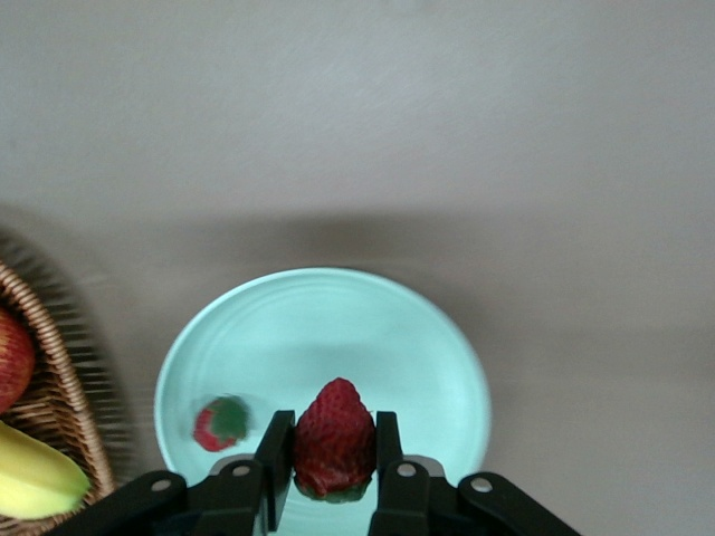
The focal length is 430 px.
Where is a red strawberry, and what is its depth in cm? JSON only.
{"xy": [332, 438], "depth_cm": 14.0}
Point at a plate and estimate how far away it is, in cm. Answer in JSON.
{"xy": [368, 324], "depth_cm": 26.5}
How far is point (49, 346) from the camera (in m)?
0.23
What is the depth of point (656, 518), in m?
0.31
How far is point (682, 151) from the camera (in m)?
0.24
